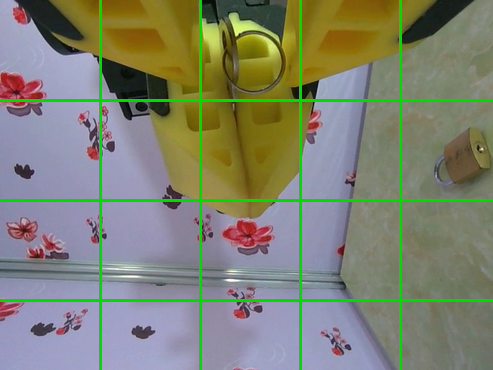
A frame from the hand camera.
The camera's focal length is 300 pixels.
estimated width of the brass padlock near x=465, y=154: 48 millimetres.
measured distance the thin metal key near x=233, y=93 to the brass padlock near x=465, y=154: 318 millimetres.
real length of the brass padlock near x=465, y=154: 73 millimetres.
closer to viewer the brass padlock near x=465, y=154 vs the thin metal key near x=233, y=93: The thin metal key.
